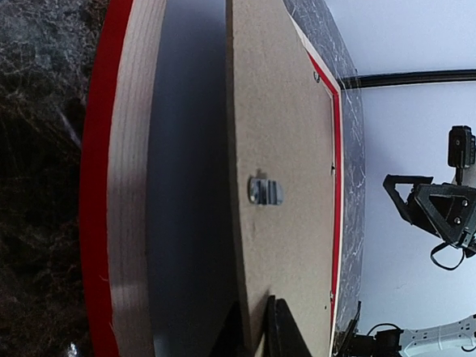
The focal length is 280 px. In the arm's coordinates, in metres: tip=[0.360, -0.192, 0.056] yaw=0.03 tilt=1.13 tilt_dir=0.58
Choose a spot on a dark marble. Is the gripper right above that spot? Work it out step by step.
Dark marble: at (53, 8)
Where the gripper would land: (176, 288)
Error right in the image: about -0.062 m
Error up in the image: about 0.108 m
Image right, in the arm's axes = (cos(yaw), sin(yaw)) = (cos(0.03), sin(0.03)) = (1.000, 0.030)
Image up, in the arm's axes = (-sin(yaw), cos(yaw)) = (-0.030, 1.000)
Move = error right * image right + error up * image up = -0.062 * (1.000, 0.030) + 0.108 * (-0.030, 1.000) = (-0.065, 0.106) m
New position = tip + move = (0.360, -0.192) + (-0.065, 0.106) = (0.295, -0.086) m
Distance to move = sqrt((-0.065)^2 + 0.106^2) = 0.124 m
Lined up (within 0.02 m)? 0.124 >= 0.02, so no
